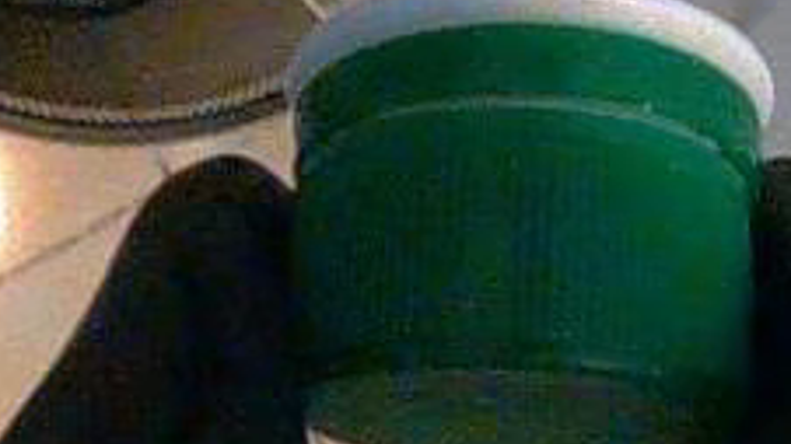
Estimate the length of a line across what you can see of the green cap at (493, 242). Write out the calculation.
Actual size: about 2.7 cm
Edge pixels: (295, 237), (749, 250)
Apparent size = sqrt((749 - 295)^2 + (250 - 237)^2) = 454 px
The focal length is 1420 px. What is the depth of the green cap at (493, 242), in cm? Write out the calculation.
Depth = focal length * actual size / apparent size = 1420 * 2.7 / 454 = 8.4 cm
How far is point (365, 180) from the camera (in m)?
0.085
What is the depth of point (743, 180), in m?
0.088
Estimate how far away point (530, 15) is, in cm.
8.4
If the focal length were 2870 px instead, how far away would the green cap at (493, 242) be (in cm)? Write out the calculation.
Depth = focal length * actual size / apparent size = 2870 * 2.7 / 454 = 17.1 cm
